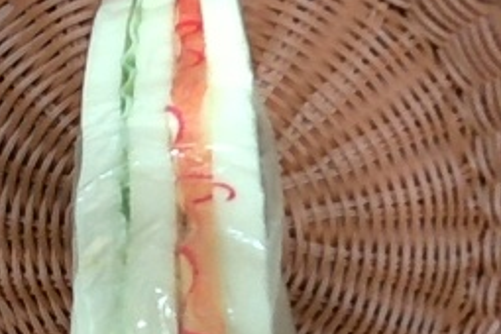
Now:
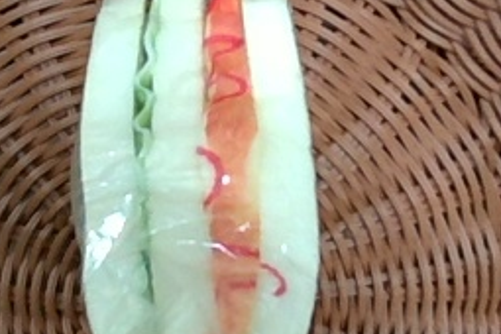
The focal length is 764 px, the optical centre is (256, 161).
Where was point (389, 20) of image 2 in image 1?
out of view
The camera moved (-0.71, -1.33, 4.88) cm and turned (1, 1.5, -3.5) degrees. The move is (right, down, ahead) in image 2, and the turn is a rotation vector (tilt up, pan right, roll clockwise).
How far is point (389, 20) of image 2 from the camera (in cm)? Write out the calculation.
Same point in image 1: out of view, so can't triangulate
Depth by eye: about 22.8 cm
